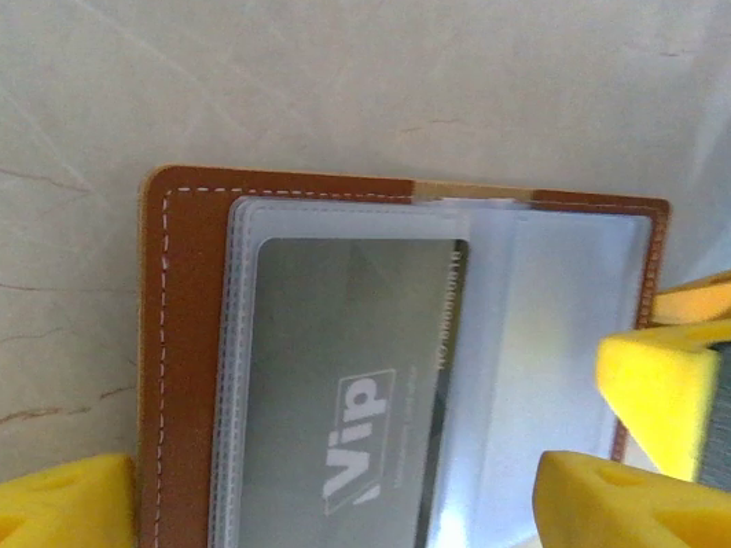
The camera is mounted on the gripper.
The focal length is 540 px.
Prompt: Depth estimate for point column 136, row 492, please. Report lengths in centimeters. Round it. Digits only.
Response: 9

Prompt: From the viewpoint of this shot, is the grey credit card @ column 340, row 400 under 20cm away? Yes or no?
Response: yes

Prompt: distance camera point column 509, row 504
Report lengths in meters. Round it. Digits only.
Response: 0.15

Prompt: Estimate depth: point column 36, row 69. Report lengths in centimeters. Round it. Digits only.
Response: 8

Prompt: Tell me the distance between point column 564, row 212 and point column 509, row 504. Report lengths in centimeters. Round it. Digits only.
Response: 8

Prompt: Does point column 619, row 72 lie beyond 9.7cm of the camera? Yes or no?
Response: yes

